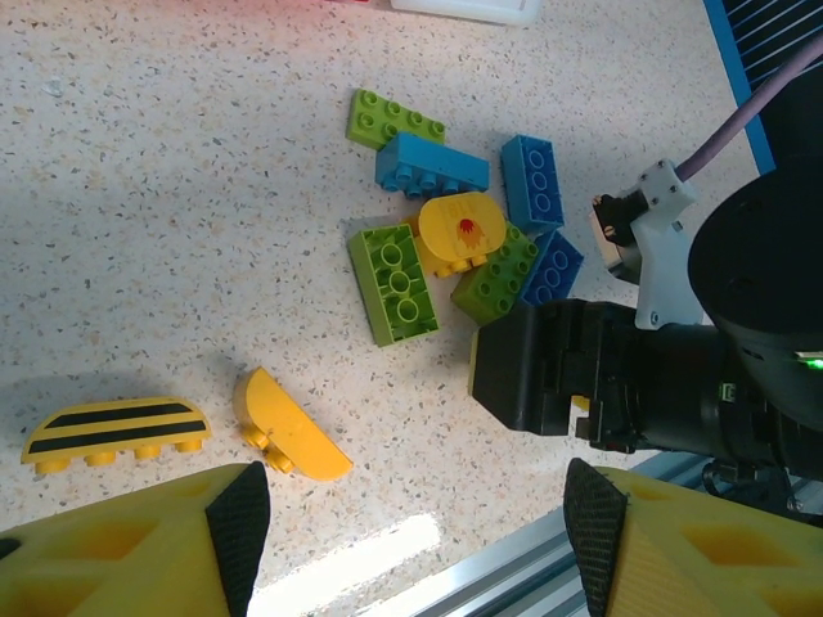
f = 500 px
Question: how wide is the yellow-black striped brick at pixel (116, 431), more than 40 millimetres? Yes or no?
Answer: No

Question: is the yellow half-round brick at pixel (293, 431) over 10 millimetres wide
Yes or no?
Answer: Yes

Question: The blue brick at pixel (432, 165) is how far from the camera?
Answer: Around 290 millimetres

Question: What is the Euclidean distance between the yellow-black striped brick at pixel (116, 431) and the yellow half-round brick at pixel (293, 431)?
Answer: Around 69 millimetres

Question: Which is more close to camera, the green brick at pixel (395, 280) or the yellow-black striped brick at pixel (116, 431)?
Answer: The yellow-black striped brick

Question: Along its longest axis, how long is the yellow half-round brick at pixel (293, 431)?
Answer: Around 59 millimetres

